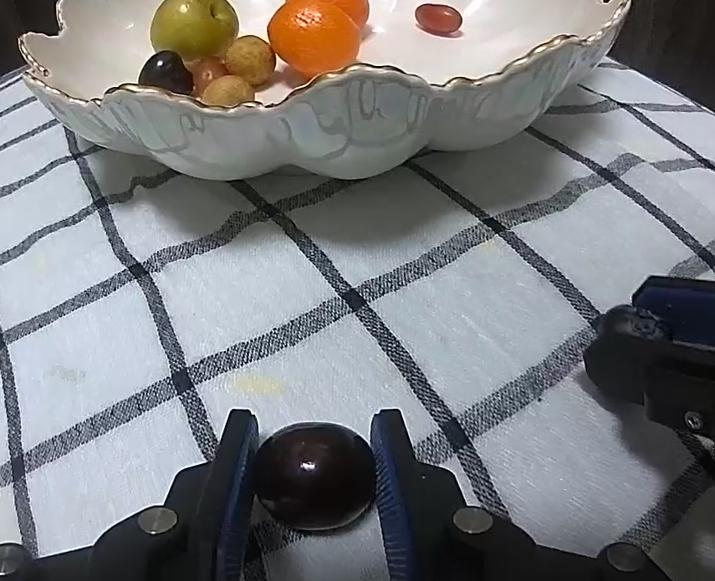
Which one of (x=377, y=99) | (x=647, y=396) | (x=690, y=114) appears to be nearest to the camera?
(x=647, y=396)

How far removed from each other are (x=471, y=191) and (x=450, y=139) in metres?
0.033

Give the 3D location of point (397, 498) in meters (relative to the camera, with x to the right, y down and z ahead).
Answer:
(0.008, 0.038, 0.089)

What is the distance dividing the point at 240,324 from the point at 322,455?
0.216 feet

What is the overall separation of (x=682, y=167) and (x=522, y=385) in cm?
13.8

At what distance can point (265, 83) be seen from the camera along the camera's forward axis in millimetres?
239

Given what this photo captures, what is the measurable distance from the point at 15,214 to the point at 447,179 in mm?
198

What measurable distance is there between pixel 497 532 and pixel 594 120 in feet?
0.667

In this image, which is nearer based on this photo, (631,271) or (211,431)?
(211,431)

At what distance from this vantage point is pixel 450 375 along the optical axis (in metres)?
0.143

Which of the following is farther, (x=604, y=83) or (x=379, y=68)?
(x=604, y=83)

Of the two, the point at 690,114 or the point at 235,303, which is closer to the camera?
the point at 235,303

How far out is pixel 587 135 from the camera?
0.684ft

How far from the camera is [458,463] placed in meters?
0.126

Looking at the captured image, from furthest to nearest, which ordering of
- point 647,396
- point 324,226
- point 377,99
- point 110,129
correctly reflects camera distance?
point 324,226 > point 110,129 > point 377,99 > point 647,396

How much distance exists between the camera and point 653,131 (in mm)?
208

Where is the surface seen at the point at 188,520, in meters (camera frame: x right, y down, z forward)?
(-0.028, 0.039, 0.077)

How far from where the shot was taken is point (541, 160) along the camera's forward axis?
7.92 inches

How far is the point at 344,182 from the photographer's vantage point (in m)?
0.201

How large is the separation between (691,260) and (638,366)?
0.252 feet

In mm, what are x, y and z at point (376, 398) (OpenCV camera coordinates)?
(6, 30, 140)

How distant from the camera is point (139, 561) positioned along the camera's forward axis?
64 mm

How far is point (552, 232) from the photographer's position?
175 millimetres
